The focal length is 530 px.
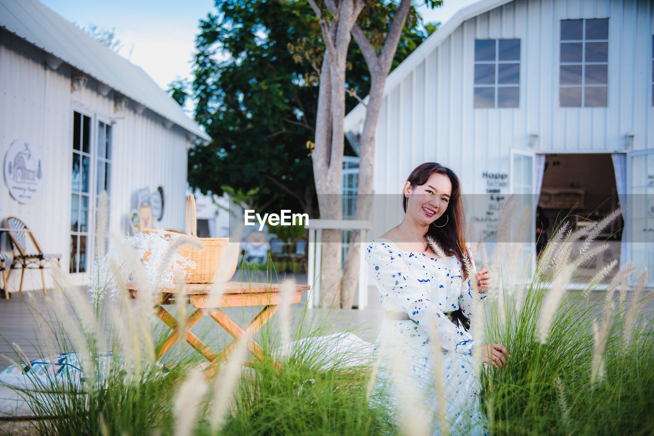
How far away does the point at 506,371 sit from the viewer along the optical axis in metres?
1.75

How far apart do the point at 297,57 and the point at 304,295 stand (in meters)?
3.34

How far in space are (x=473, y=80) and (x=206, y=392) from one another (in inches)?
309

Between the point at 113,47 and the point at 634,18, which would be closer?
the point at 634,18

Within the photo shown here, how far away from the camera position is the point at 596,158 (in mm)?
11836

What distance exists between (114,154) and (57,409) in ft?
26.7

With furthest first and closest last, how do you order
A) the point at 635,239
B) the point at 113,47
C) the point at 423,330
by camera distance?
the point at 113,47, the point at 635,239, the point at 423,330

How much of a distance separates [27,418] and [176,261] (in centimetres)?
77

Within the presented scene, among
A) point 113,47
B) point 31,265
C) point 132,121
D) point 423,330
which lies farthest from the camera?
point 113,47

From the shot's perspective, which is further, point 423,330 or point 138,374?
point 423,330

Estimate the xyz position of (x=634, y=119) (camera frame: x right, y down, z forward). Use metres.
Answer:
(4.66, -1.49, 7.99)

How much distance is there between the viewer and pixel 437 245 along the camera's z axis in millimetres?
2047

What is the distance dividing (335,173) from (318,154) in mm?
315

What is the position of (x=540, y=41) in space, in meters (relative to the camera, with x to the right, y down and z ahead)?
(3.30, -2.73, 8.17)

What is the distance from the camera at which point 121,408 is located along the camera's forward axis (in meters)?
1.35

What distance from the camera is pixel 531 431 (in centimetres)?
140

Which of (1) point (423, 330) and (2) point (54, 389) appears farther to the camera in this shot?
(1) point (423, 330)

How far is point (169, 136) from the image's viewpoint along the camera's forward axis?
451 inches

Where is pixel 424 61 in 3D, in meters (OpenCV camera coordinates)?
(1.55, -2.49, 8.38)

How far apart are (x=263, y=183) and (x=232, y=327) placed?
11707 millimetres

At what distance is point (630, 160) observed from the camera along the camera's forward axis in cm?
790

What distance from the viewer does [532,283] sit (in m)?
1.99

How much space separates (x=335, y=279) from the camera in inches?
228
